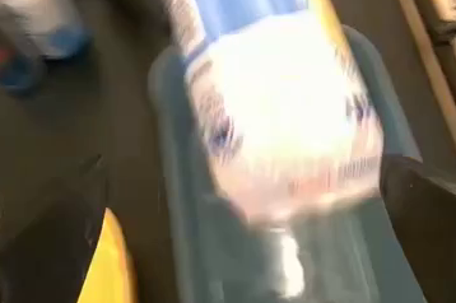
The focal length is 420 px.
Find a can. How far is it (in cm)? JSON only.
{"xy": [288, 121], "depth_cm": 13.1}
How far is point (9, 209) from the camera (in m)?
0.073
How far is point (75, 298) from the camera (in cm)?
8.9
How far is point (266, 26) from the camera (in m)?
0.137
